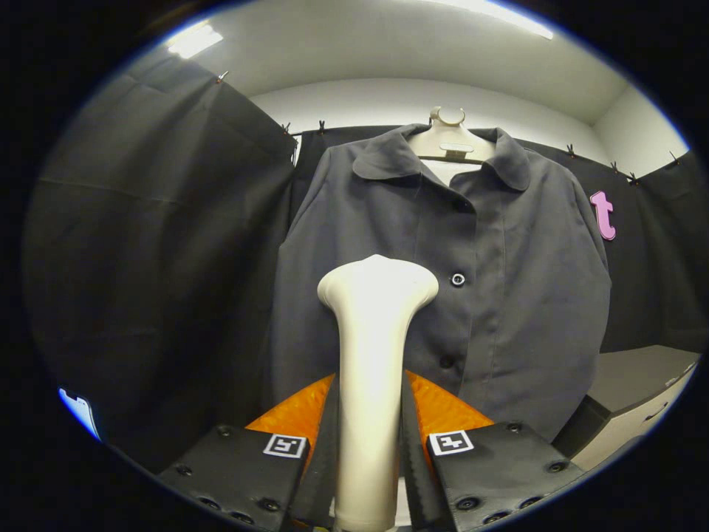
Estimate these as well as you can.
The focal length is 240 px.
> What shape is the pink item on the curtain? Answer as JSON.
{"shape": "letter t"}
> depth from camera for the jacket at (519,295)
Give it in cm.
22.2 cm
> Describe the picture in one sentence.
A gripper holds a cream-coloured object with a flared top in front of a dark grey collared jacket on a hanger, with black curtains behind.
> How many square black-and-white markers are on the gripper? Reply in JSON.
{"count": 2}
